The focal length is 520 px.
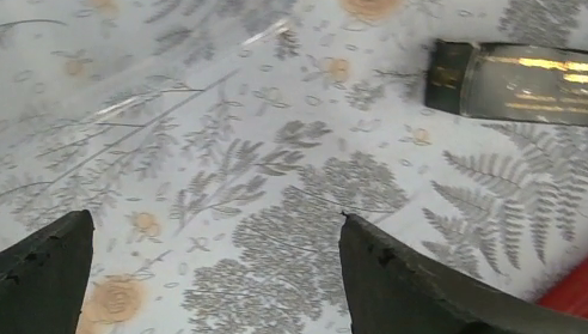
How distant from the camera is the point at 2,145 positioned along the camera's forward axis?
0.27 meters

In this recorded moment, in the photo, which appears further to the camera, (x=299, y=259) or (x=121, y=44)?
(x=299, y=259)

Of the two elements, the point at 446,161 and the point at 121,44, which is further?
the point at 446,161

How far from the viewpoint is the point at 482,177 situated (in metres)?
0.34

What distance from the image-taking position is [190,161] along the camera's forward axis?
299mm

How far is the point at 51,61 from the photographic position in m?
0.27

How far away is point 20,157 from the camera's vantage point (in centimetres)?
27.7

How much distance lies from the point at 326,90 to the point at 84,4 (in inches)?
5.86

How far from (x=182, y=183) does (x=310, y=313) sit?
114 mm

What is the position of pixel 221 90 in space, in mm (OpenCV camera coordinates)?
(-43, -45, 298)

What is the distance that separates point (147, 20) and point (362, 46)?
12.7 cm

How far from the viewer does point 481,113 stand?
28.2 centimetres

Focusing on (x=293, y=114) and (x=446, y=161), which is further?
(x=446, y=161)

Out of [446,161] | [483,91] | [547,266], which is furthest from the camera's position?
[547,266]

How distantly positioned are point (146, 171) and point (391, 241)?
8.04 inches

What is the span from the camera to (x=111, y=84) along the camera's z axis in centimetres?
28.3

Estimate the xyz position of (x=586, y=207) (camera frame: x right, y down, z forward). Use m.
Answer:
(0.185, 0.026, 0.359)

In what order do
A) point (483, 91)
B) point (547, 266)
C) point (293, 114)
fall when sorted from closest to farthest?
point (483, 91)
point (293, 114)
point (547, 266)

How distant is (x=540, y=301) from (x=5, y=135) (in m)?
0.35

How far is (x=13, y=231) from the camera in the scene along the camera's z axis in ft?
0.92

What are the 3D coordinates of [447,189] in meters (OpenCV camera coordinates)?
(0.093, 0.014, 0.336)

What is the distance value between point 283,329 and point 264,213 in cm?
7.5

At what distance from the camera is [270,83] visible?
11.95 inches
